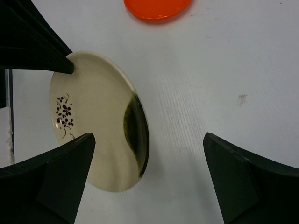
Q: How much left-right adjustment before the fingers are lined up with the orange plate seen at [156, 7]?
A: right 16 millimeters
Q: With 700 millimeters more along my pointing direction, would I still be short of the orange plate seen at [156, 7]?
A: nope
